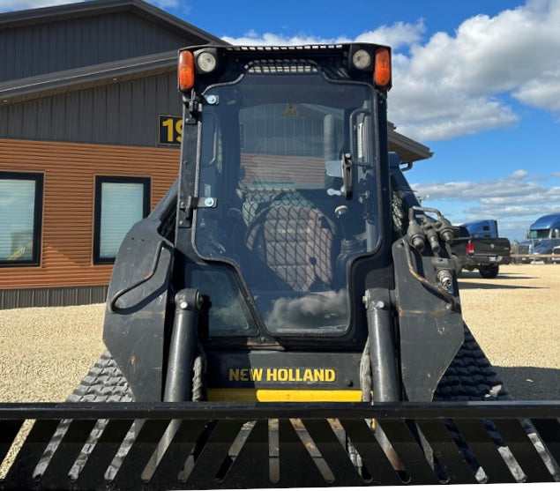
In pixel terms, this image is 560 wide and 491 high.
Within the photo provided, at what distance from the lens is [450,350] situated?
2.36m

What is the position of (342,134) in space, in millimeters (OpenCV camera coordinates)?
(381, -677, 3000)

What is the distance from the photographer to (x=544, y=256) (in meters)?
29.6

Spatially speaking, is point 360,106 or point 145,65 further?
point 145,65

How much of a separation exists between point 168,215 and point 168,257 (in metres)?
0.61

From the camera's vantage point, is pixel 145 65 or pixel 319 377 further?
pixel 145 65

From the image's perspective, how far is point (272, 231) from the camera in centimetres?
291

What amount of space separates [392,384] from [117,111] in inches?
408

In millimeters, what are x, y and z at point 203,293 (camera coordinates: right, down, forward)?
(-425, 269, 2729)

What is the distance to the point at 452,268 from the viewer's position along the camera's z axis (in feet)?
8.43

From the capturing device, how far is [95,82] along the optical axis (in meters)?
10.5

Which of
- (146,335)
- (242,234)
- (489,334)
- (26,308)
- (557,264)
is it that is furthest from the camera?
(557,264)

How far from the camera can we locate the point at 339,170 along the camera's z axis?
9.57 ft

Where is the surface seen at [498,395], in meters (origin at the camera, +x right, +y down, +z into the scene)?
(1.23, 0.84, 2.76)

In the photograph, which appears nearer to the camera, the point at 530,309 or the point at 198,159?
the point at 198,159

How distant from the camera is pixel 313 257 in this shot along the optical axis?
9.32ft

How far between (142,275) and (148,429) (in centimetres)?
97

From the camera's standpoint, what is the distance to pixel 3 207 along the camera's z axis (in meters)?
10.2

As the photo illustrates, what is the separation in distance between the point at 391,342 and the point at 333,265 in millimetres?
579

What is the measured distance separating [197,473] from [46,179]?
399 inches

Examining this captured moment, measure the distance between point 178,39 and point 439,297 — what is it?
597 inches

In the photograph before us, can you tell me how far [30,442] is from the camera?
1.85 metres

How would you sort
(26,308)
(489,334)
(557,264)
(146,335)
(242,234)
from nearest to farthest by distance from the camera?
1. (146,335)
2. (242,234)
3. (489,334)
4. (26,308)
5. (557,264)
